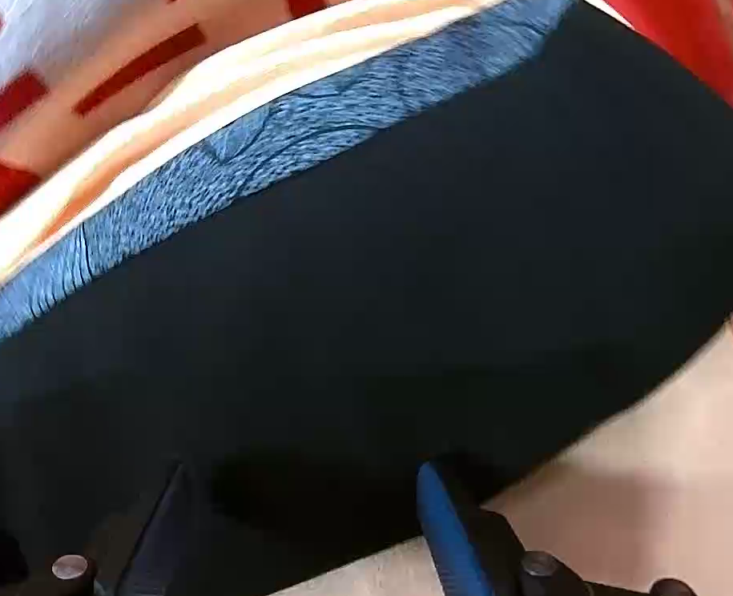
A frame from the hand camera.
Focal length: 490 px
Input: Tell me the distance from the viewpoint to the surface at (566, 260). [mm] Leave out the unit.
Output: 140
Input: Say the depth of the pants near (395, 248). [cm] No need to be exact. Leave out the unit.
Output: 15
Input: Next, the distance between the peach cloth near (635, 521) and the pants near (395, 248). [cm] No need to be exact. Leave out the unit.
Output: 11
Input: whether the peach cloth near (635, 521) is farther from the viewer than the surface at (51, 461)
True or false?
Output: false
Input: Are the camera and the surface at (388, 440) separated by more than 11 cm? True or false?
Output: true
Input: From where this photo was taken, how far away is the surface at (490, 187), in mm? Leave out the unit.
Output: 148
